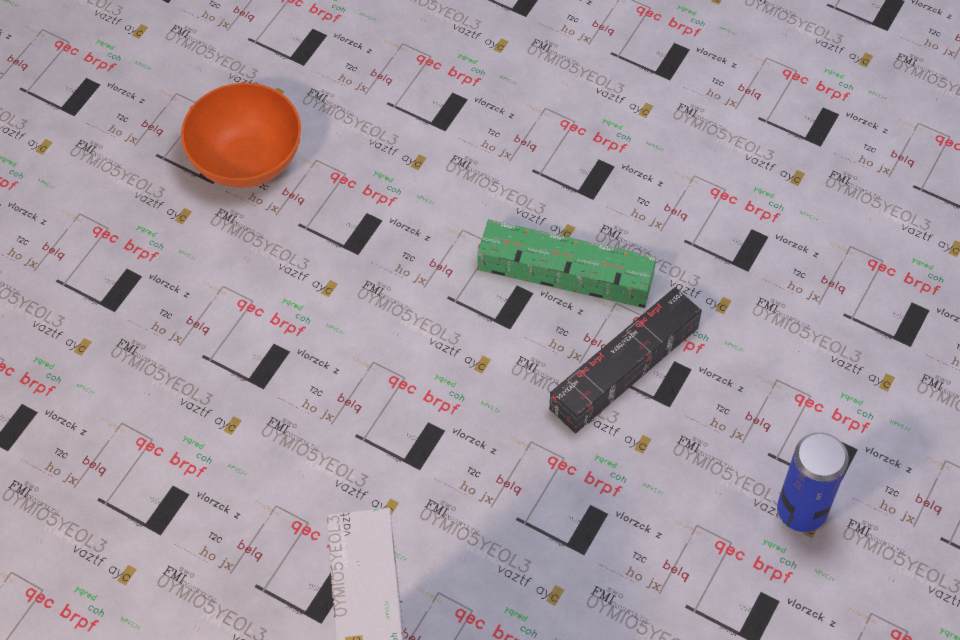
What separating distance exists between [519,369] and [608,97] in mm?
383

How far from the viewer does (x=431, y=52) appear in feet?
7.324

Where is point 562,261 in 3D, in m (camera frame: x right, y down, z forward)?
(0.091, -0.065, 2.040)

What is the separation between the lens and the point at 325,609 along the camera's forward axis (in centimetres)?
187.8

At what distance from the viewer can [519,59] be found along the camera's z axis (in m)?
2.227

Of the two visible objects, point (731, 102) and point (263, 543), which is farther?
point (731, 102)

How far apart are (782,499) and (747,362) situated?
186 mm

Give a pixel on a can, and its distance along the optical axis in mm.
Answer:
(812, 481), 1811 mm

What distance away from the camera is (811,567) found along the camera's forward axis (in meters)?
1.899

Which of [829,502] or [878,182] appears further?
[878,182]

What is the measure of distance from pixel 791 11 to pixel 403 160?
0.519m

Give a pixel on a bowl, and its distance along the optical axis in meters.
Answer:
[241, 134], 2.167 meters

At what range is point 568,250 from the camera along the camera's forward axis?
6.715 ft

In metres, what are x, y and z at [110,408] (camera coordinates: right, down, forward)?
(-0.398, 0.095, 1.993)

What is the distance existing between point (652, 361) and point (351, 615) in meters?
0.579

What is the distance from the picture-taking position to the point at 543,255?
204.4cm

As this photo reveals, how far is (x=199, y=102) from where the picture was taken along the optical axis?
213.1cm

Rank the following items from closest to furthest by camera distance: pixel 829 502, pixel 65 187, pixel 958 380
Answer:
pixel 829 502
pixel 958 380
pixel 65 187

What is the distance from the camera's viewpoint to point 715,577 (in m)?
1.894
